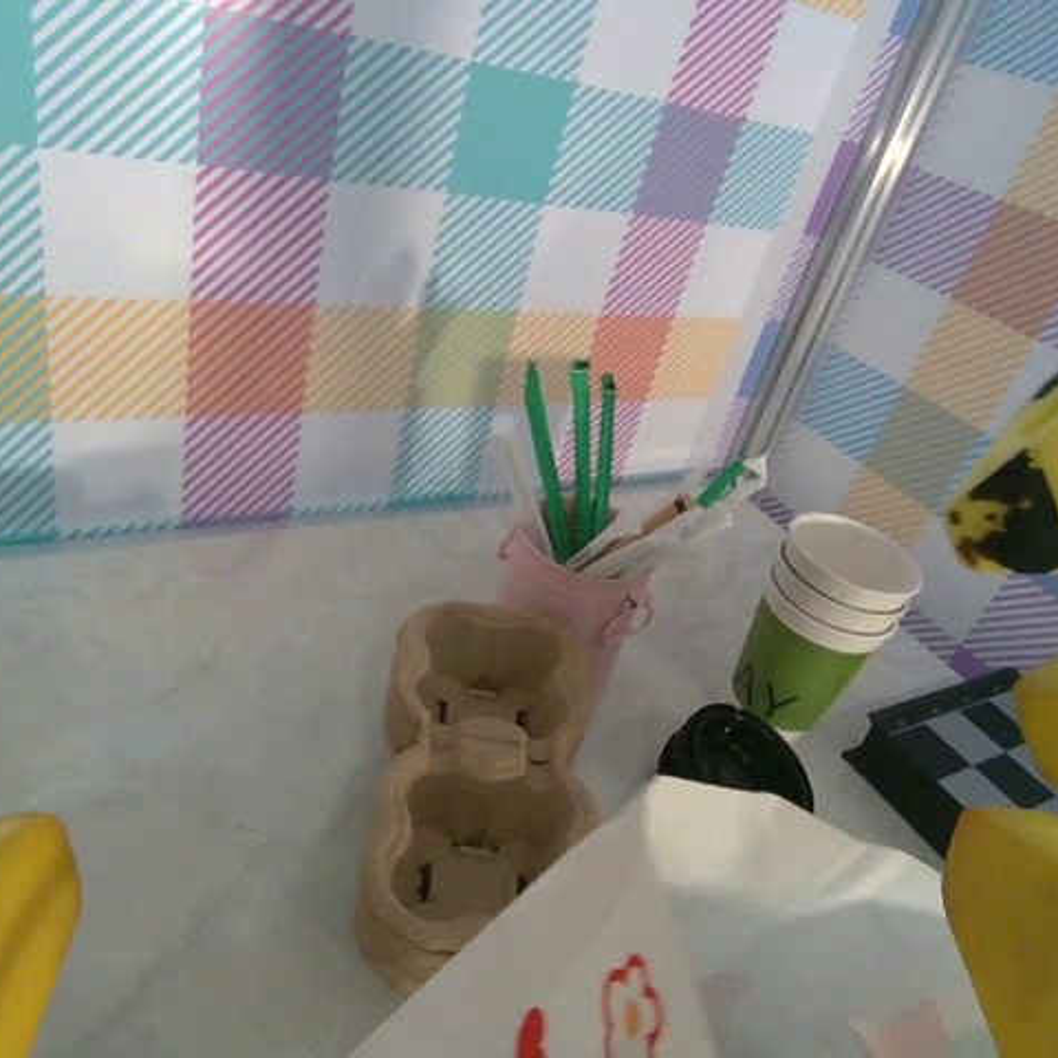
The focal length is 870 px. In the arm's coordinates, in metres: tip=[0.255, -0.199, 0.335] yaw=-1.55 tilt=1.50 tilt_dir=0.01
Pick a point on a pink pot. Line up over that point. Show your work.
Pink pot: at (569, 578)
Going straight down, the gripper lands: below the picture
Gap right in the picture ≈ 0.090 m
Gap up in the picture ≈ 0.366 m
Picture right, in the arm's axes = (cos(yaw), sin(yaw)) = (cos(-1.55), sin(-1.55)) = (0.021, -1.000)
Picture up, in the arm's axes = (-sin(yaw), cos(yaw)) = (1.000, 0.021)
Move = gap right * picture right + gap up * picture up = 0.090 * (0.021, -1.000) + 0.366 * (1.000, 0.021) = (0.368, -0.082) m
Target = tip + move = (0.255, -0.199) + (0.368, -0.082) = (0.623, -0.281) m
Distance to move = sqrt(0.368^2 + (-0.082)^2) = 0.377 m
Already lined up (within 0.02 m)? 0.377 >= 0.02, so no
